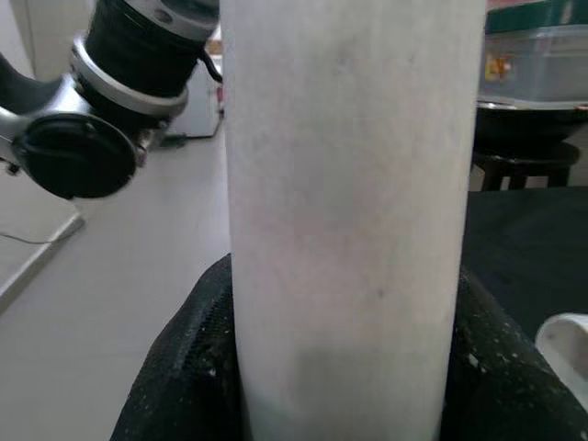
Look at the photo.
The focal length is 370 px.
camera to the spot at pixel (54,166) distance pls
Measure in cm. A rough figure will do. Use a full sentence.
The z-distance from the camera to the spot at pixel (54,166) is 24 cm.
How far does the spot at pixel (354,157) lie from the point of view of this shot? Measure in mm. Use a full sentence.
The depth of the spot at pixel (354,157) is 52 mm.
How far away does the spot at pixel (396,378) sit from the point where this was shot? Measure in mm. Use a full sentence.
The camera sees the spot at pixel (396,378) at a depth of 56 mm.
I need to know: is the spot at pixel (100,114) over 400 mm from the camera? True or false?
false
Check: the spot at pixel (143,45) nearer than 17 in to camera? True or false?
true
